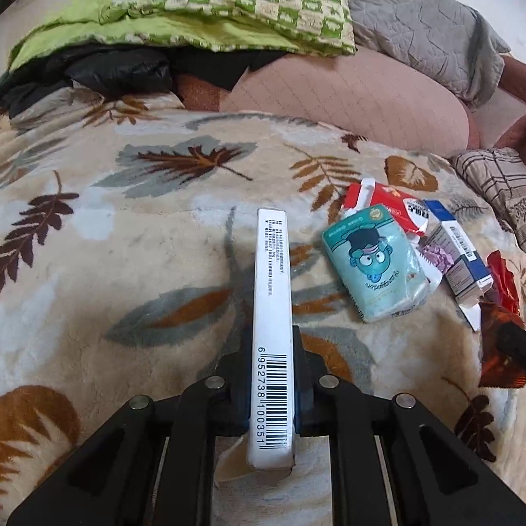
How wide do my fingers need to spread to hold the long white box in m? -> 0.013 m.
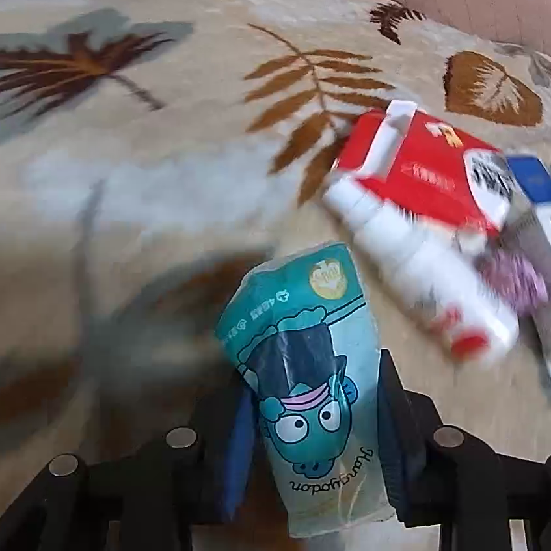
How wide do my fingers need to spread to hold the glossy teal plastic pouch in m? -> 0.033 m.
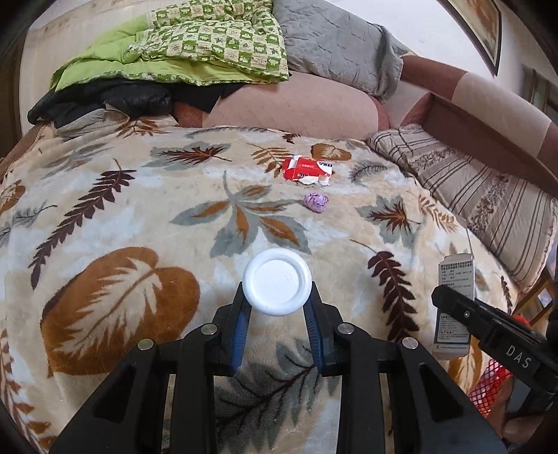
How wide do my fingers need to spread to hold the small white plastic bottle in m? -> 0.032 m.
